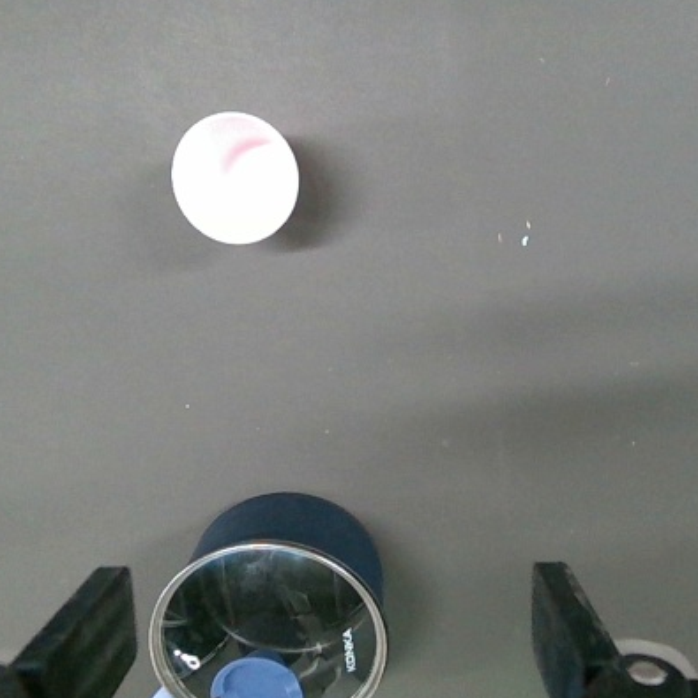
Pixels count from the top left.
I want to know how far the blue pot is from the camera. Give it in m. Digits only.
0.488

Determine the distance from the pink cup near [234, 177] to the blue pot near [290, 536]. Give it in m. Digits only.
0.257

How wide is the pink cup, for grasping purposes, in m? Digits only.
0.077

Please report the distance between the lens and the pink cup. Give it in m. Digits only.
0.478

